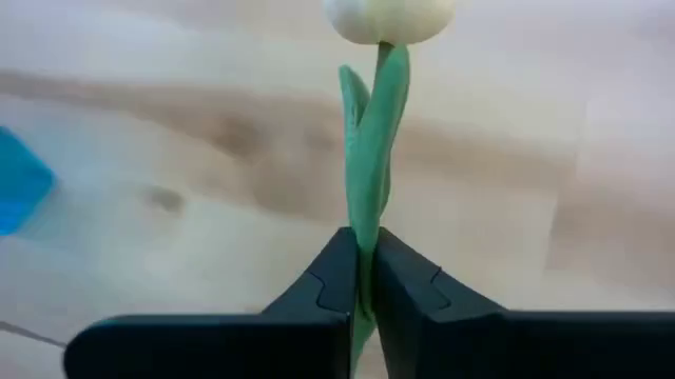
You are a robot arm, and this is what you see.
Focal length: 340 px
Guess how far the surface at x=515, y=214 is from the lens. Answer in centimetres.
15.7
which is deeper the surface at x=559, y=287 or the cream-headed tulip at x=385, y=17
surface at x=559, y=287
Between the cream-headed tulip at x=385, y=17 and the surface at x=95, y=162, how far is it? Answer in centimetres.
17.1
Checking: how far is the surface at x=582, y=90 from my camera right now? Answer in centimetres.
15.8
